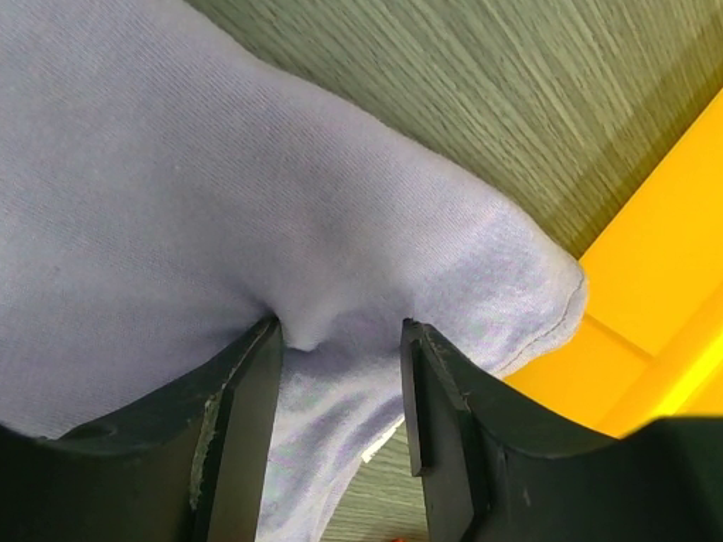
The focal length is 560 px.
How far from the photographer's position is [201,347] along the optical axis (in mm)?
137

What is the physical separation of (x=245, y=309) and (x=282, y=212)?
0.027 metres

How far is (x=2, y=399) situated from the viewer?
0.119m

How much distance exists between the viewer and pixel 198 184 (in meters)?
0.117

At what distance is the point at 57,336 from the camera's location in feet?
0.388

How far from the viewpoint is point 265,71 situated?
0.113m

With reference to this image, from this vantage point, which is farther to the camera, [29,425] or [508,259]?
[508,259]

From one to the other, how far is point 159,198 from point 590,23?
0.132m

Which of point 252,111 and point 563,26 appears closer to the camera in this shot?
point 252,111

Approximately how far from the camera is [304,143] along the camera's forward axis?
12.1cm

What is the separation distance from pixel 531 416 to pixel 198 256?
0.079 meters

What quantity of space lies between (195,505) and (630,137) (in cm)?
18.7

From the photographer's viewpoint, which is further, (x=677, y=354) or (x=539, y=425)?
(x=677, y=354)

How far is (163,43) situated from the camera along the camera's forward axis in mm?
99

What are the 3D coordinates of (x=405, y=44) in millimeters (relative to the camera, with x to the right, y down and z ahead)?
(11, -55, 133)

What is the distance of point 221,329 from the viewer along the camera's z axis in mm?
137

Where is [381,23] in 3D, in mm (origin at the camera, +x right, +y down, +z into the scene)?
(5, -57, 127)

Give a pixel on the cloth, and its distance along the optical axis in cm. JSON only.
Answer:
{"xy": [178, 170], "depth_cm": 11.3}
